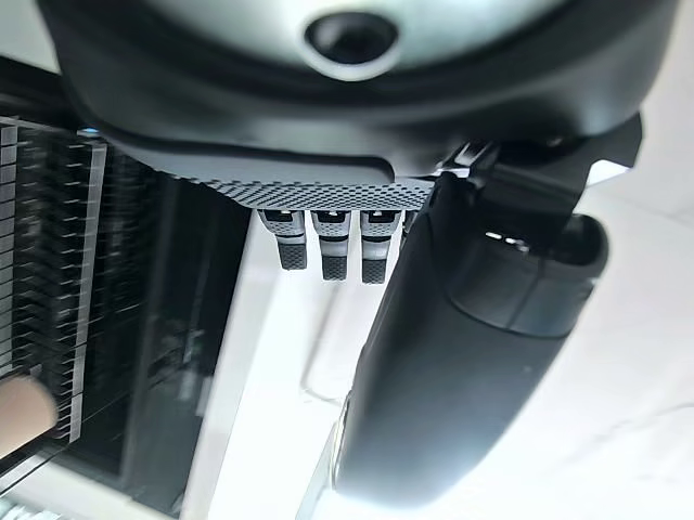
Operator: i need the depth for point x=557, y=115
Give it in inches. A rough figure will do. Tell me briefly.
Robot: Looking through the camera, point x=557, y=115 is about 2 inches away.
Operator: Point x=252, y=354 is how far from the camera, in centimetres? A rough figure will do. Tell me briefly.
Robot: The range from the camera to point x=252, y=354 is 39 centimetres.
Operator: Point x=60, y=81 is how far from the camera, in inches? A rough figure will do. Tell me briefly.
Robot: The range from the camera to point x=60, y=81 is 14 inches.
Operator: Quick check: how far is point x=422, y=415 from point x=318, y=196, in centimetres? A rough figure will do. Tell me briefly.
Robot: Point x=422, y=415 and point x=318, y=196 sit about 7 centimetres from each other.
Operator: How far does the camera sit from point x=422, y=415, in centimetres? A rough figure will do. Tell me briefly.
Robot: The camera sees point x=422, y=415 at a depth of 8 centimetres.
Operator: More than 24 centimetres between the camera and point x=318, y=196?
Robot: No.
